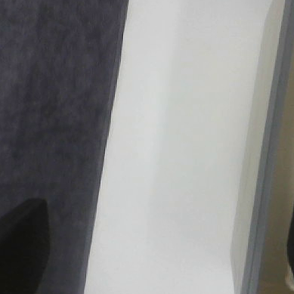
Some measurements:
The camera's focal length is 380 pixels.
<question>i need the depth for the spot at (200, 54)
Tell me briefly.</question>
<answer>That's 0.419 meters.</answer>
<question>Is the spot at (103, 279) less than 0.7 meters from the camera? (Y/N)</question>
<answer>Y</answer>
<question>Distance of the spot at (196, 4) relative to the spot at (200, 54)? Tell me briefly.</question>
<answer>0.058 meters</answer>
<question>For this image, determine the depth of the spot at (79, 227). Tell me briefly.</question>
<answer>Roughly 0.430 meters.</answer>
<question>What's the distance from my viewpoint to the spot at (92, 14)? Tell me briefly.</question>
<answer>Depth: 0.432 meters.</answer>
